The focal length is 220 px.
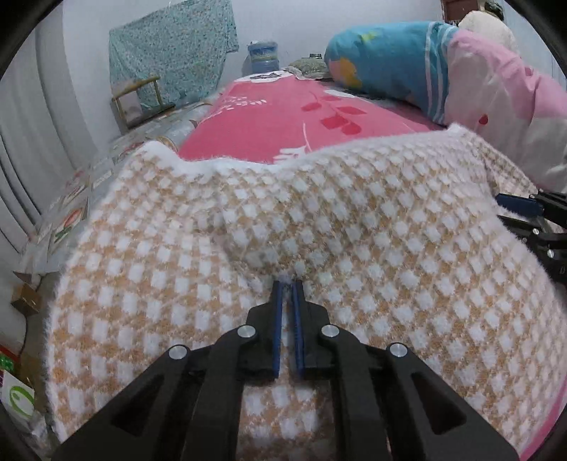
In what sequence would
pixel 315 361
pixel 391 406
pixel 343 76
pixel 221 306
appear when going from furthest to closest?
pixel 343 76 > pixel 221 306 > pixel 315 361 > pixel 391 406

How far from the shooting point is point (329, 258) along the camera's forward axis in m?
0.114

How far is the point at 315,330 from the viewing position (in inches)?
3.37

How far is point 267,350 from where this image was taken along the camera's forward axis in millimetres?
77

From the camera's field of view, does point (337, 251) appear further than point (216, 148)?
No

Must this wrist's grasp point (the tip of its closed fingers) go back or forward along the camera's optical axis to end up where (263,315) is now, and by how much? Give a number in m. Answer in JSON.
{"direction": "back", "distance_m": 0.035}

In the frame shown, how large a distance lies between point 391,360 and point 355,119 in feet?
1.066

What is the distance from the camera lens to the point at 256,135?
0.255m

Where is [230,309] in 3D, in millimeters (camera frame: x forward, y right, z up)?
(106, -28, -38)

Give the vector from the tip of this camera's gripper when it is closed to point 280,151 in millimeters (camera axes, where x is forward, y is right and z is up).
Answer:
(86, -4, 123)

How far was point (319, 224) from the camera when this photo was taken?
11.5cm

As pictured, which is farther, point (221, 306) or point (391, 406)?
point (221, 306)

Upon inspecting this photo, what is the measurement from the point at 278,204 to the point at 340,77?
0.571 meters

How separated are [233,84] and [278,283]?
31.06 inches

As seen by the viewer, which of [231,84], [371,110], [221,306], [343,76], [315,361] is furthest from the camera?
[231,84]

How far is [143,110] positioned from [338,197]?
7.826 ft

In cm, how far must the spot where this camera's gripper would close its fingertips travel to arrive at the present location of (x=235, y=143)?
19.5

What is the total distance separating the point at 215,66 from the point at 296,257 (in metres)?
2.289

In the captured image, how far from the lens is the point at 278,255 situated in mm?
119

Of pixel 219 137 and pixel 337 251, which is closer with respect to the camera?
pixel 337 251

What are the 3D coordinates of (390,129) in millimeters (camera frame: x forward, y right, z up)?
(261, 154, 155)

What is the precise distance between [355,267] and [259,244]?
0.176 feet

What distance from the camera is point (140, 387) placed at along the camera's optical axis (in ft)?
0.149

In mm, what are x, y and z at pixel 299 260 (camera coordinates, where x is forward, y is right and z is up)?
(119, 8, -13)

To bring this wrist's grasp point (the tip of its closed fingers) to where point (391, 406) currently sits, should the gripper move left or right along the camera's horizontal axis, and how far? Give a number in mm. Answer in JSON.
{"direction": "right", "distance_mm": 36}

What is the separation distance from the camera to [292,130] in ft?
0.842

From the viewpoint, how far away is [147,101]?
1.499m
